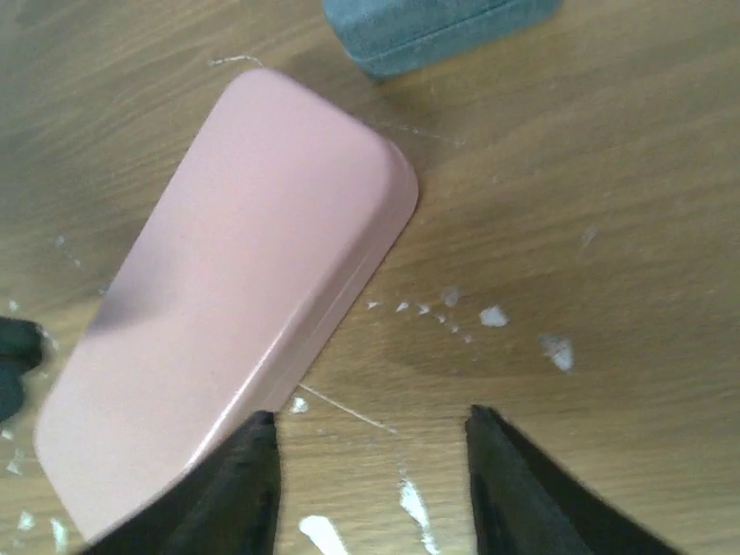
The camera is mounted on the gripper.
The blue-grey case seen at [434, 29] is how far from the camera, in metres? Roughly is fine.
0.13m.
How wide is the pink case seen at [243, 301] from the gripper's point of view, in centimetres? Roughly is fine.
7cm.
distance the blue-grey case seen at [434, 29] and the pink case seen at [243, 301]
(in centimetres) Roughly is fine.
10cm.
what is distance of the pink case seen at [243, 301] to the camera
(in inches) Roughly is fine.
5in.
